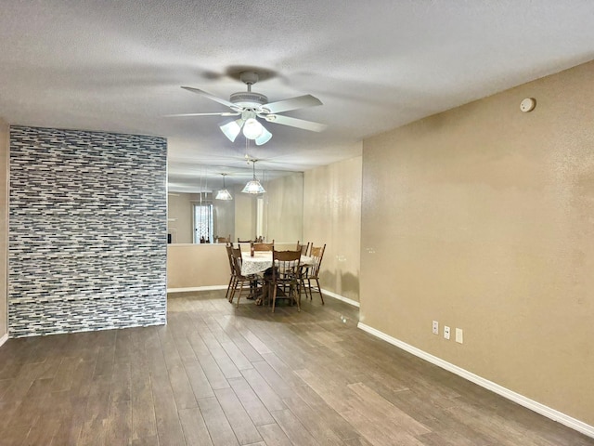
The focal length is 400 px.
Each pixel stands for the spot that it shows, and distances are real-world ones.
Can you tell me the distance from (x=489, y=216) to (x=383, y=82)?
51.6 inches

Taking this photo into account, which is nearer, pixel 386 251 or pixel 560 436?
pixel 560 436

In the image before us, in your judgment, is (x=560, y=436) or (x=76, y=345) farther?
(x=76, y=345)

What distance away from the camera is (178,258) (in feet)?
22.2

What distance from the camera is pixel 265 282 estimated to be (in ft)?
19.5

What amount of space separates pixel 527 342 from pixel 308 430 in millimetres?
1633

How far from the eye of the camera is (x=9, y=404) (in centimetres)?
269

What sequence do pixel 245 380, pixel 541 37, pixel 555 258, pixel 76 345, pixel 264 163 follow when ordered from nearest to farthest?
pixel 541 37 → pixel 555 258 → pixel 245 380 → pixel 76 345 → pixel 264 163

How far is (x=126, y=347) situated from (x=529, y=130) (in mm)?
3953

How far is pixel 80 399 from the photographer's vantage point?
9.20 ft

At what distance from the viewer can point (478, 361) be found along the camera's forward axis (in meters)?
3.14

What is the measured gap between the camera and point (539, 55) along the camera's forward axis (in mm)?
2318

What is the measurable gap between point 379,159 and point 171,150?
9.84 ft

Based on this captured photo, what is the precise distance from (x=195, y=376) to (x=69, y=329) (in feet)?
6.96

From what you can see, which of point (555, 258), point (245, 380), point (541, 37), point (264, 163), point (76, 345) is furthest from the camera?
point (264, 163)

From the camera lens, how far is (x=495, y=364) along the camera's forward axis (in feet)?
9.86

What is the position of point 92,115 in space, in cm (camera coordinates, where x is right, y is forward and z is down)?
(-194, 377, -102)

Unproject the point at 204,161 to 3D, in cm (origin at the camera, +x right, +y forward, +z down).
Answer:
(-153, 658, -102)

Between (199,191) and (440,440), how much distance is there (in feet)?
19.2

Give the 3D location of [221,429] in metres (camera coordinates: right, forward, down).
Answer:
(-0.46, 2.39, 1.25)

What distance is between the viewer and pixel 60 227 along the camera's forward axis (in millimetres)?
4379

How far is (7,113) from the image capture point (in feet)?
12.2

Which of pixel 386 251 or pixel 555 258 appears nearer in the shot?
pixel 555 258
